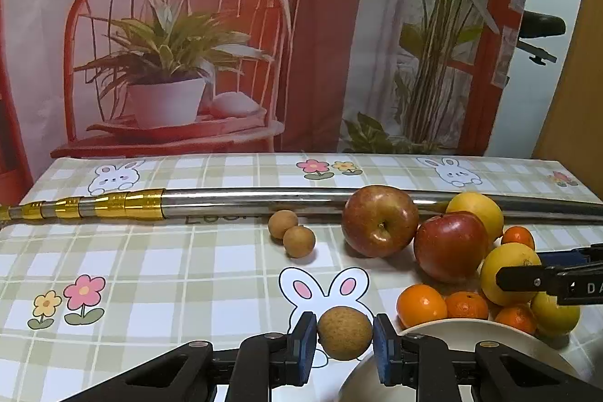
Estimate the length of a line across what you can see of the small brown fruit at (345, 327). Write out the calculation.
Physical span ~ 2.3 cm
Edges: (345, 305), (345, 361)
Span in pixels = 361 - 305 = 56 px
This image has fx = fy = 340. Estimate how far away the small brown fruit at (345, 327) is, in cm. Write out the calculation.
Distance = focal length * physical span / span in pixels = 340 * 2.3 / 56 = 14.0 cm
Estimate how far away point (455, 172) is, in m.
0.45
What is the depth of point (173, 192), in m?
0.28
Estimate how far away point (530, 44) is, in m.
0.71
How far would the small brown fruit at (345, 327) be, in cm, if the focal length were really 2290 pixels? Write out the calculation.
Distance = focal length * physical span / span in pixels = 2290 * 2.3 / 56 = 94.1 cm
